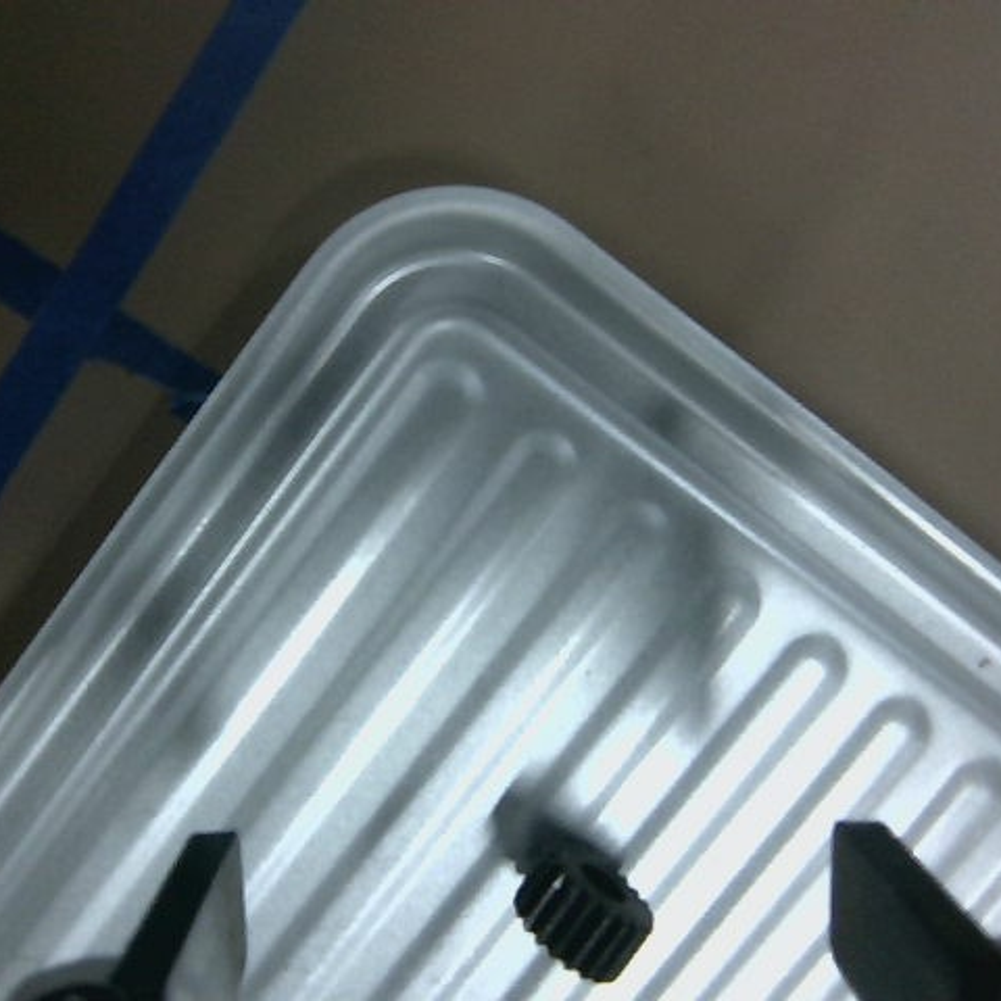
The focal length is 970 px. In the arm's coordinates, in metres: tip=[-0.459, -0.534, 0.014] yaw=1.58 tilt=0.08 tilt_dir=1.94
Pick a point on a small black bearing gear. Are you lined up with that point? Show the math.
Small black bearing gear: pixel (580, 918)
Going straight down, the gripper lands at: (519, 815)
Error right in the picture ~ 0.007 m
Error up in the picture ~ -0.011 m
Picture right, in the arm's axes = (cos(yaw), sin(yaw)) = (cos(1.58), sin(1.58)) = (-0.009, 1.000)
Picture up, in the arm's axes = (-sin(yaw), cos(yaw)) = (-1.000, -0.009)
Move = error right * picture right + error up * picture up = 0.007 * (-0.009, 1.000) + (-0.011) * (-1.000, -0.009) = (0.011, 0.007) m
New position = tip + move = (-0.459, -0.534) + (0.011, 0.007) = (-0.448, -0.527) m
Distance to move = sqrt(0.011**2 + 0.007**2) = 0.013 m
Lined up (within 0.02 m)? 0.013 < 0.02, so yes
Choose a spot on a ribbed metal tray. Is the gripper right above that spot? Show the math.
Ribbed metal tray: pixel (416, 522)
Going straight down, the gripper lands at: (519, 815)
Error right in the picture ~ -0.018 m
Error up in the picture ~ 0.054 m
Picture right, in the arm's axes = (cos(yaw), sin(yaw)) = (cos(1.58), sin(1.58)) = (-0.009, 1.000)
Picture up, in the arm's axes = (-sin(yaw), cos(yaw)) = (-1.000, -0.009)
Move = error right * picture right + error up * picture up = -0.018 * (-0.009, 1.000) + 0.054 * (-1.000, -0.009) = (-0.054, -0.018) m
New position = tip + move = (-0.459, -0.534) + (-0.054, -0.018) = (-0.513, -0.552) m
Distance to move = sqrt((-0.054)**2 + (-0.018)**2) = 0.057 m
Lined up (within 0.02 m)? 0.057 >= 0.02, so no
